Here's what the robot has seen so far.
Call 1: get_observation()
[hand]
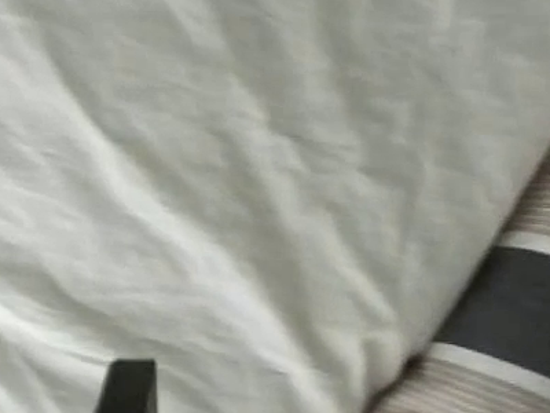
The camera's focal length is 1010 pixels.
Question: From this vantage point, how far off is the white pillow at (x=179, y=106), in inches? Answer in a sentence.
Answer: By my estimate, the white pillow at (x=179, y=106) is 19.9 inches from the camera.

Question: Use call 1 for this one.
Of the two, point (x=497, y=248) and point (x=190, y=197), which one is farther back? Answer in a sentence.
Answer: Out of point (x=497, y=248) and point (x=190, y=197), the one further from the camera is point (x=497, y=248).

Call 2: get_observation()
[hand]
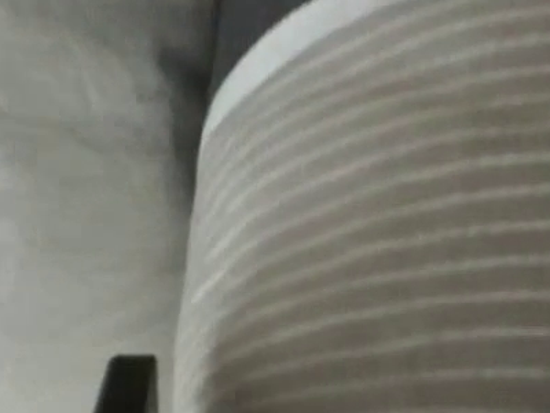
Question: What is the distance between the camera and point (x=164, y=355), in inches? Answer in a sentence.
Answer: Point (x=164, y=355) sits 9.8 inches from the camera.

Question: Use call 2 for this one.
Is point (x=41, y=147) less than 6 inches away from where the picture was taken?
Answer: no

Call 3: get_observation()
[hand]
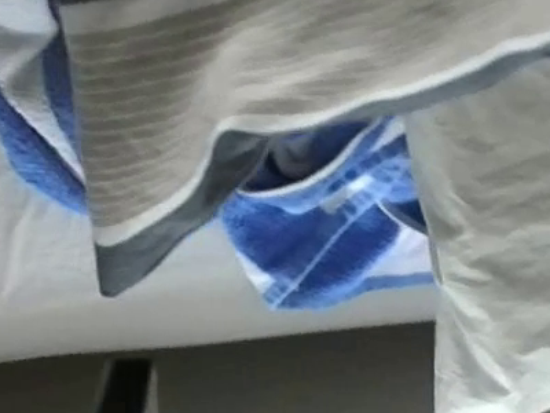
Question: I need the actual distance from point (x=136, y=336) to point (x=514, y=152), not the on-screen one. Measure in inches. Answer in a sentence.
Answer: The distance from point (x=136, y=336) to point (x=514, y=152) is 15.7 inches.

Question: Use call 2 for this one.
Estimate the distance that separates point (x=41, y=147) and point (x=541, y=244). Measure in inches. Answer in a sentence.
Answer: Point (x=541, y=244) lies at a distance from point (x=41, y=147) of about 4.9 inches.

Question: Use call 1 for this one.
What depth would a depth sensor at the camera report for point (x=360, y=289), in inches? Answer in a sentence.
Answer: Along the camera's viewing axis, point (x=360, y=289) is 22.5 inches out.

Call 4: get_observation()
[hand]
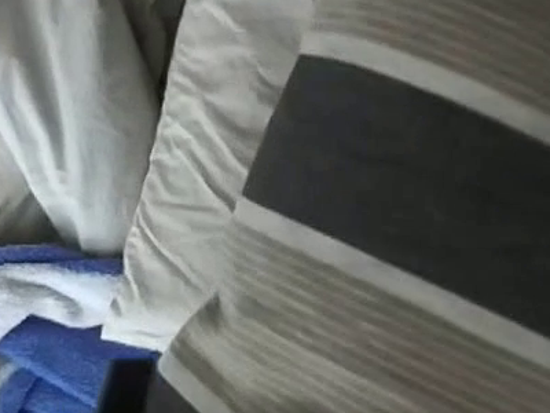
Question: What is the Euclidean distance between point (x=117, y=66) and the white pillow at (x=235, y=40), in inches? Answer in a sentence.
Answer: The direct distance between point (x=117, y=66) and the white pillow at (x=235, y=40) works out to 3.4 inches.

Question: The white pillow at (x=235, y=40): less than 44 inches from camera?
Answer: yes

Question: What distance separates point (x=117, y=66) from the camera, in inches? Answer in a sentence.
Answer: Point (x=117, y=66) lies at roughly 22.9 inches from the camera.

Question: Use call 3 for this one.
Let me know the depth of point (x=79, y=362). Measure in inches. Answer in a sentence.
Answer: The camera is separated from point (x=79, y=362) by 35.8 inches.

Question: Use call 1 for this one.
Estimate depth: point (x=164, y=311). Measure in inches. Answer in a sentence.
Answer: The estimated depth of point (x=164, y=311) from the camera is 21.2 inches.

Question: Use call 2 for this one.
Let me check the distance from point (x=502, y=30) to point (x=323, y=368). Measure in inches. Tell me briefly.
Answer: Straight-line distance, point (x=502, y=30) to point (x=323, y=368): 2.2 inches.

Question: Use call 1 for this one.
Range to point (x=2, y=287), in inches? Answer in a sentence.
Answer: Point (x=2, y=287) appears at a camera distance of 20.1 inches.

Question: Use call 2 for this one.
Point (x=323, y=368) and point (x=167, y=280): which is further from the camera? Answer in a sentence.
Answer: Between point (x=323, y=368) and point (x=167, y=280), the one lying at greater depth is point (x=167, y=280).

